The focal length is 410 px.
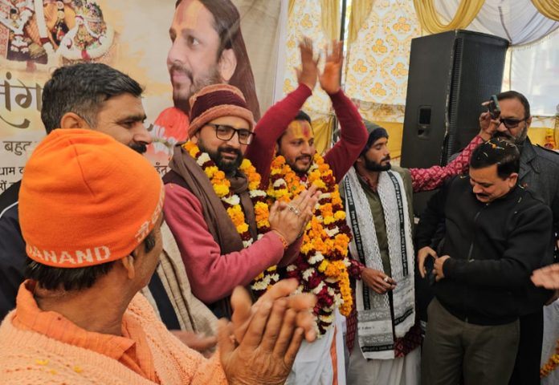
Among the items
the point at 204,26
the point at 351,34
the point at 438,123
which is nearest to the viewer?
the point at 204,26

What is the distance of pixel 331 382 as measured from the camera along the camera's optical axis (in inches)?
87.2

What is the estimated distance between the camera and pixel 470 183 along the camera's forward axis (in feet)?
8.22

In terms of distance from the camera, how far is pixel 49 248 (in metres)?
0.74

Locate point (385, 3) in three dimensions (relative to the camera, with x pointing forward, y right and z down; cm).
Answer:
(640, 164, -294)

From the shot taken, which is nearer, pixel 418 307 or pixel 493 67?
pixel 418 307

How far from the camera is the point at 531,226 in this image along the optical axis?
7.19 feet

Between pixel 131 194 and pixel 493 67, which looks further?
pixel 493 67

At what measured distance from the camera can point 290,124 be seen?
7.78 ft

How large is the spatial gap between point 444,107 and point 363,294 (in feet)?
7.86

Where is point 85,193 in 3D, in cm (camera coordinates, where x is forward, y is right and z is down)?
(73, -34, 0)

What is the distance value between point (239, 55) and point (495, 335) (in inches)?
104

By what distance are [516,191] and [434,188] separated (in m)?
0.77

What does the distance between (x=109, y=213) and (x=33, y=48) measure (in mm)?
2067

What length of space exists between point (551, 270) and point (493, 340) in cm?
55

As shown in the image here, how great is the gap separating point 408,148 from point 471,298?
2562mm

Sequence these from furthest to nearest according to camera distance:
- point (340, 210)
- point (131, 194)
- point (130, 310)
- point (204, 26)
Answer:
point (204, 26), point (340, 210), point (130, 310), point (131, 194)

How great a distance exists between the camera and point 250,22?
3.32 metres

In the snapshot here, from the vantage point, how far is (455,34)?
4.02 meters

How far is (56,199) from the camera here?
0.72 meters

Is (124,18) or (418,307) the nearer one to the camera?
(124,18)

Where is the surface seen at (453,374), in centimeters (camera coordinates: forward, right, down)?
(254, 108, 113)

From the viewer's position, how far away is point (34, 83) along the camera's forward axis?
233cm
